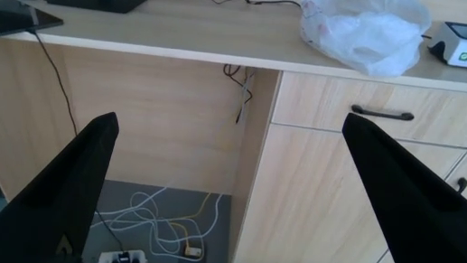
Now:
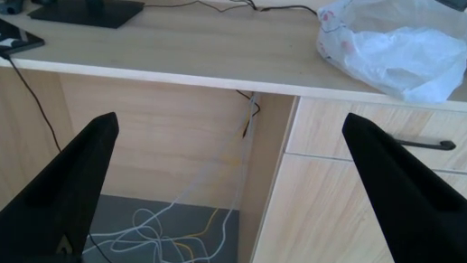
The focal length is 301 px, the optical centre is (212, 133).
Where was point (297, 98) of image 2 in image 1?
[281, 72]
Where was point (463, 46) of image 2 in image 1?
[417, 29]
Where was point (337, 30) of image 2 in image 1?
[314, 15]
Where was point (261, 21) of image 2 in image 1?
[253, 12]
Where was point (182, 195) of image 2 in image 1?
[178, 180]
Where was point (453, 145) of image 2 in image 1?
[412, 117]
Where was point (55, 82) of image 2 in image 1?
[62, 67]
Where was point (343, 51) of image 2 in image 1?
[319, 33]
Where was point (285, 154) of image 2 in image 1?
[271, 124]
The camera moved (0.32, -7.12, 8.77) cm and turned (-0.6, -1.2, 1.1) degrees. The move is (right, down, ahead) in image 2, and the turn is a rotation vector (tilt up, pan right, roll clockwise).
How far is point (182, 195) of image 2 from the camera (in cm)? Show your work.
In image 1: (178, 180)
Lens distortion: small
Without the rotation = (178, 180) rotated by (0.6, 1.2, -1.1) degrees = (185, 177)
Disparity in y = 177 − 195 = -18 px
Pixels from centre = 177 − 133 = 44 px
Depth = (focal length × move down − pixels from centre × move ahead) / disparity = (301 × (-7.12) − 44 × 8.77) / (-18) = (-2143.12 − 385.88) / (-18) = -2529 / (-18) = 140.5 cm
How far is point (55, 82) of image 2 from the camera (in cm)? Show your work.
In image 1: (62, 67)
Lens distortion: small
Without the rotation = (62, 67) rotated by (0.6, 1.2, -1.1) degrees = (68, 67)
Disparity in y = 67 − 82 = -15 px
Pixels from centre = 67 − 133 = -66 px
Depth = (focal length × move down − pixels from centre × move ahead) / disparity = (301 × (-7.12) − (-66) × 8.77) / (-15) = (-2143.12 − (-578.82)) / (-15) = -1564.3 / (-15) = 104.3 cm
